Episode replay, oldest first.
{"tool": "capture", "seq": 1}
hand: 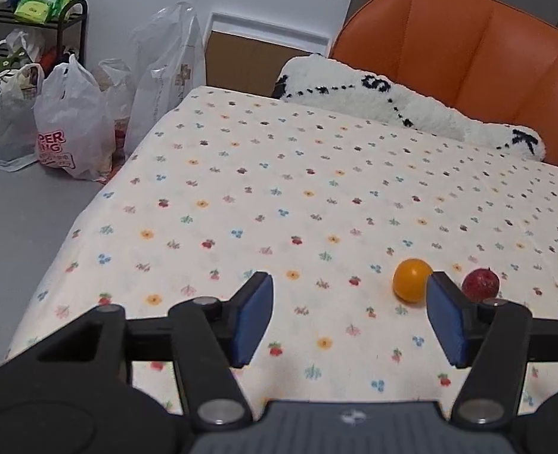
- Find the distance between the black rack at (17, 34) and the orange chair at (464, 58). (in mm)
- 1531 millimetres
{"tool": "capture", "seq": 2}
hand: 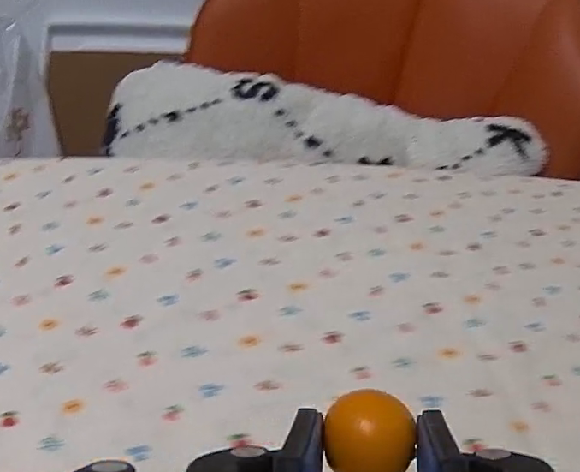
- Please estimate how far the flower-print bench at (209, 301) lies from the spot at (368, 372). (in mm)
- 81 millimetres
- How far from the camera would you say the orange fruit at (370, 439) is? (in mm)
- 144 millimetres
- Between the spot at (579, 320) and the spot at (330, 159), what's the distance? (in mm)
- 387 millimetres
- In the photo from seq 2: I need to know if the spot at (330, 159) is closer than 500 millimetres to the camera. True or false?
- False
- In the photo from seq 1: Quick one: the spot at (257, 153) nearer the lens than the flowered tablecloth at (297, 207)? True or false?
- False
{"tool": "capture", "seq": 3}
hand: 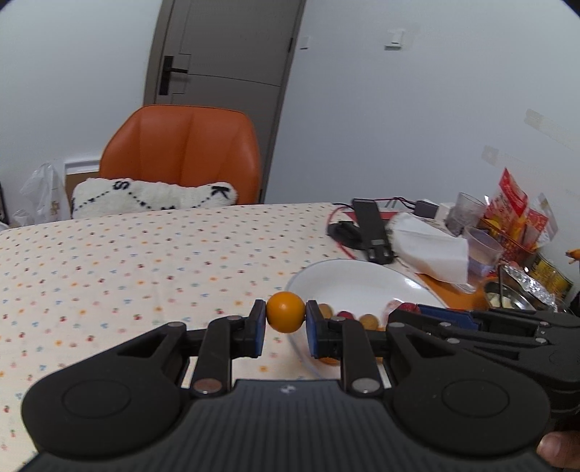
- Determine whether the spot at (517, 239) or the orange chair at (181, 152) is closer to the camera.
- The spot at (517, 239)
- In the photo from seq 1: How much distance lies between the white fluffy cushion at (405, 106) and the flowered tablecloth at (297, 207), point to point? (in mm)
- 466 millimetres
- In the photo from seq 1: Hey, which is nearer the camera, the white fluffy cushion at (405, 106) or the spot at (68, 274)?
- The spot at (68, 274)
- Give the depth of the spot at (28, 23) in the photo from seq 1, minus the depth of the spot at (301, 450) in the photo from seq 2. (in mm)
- 1211 millimetres
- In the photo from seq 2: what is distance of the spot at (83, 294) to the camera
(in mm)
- 287 millimetres
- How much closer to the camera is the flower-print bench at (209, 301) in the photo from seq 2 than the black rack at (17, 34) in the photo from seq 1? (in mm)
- 1054 millimetres
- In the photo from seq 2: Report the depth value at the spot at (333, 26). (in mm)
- 733 millimetres
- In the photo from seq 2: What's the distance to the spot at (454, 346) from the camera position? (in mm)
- 282 millimetres
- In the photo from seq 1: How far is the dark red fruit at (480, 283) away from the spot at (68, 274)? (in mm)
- 241 millimetres
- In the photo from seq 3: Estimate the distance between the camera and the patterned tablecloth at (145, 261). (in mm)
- 312 millimetres
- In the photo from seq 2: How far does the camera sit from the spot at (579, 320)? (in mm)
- 308 millimetres
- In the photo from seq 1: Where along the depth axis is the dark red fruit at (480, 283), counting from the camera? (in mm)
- 256 millimetres
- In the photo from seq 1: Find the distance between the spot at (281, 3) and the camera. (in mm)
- 1478 millimetres
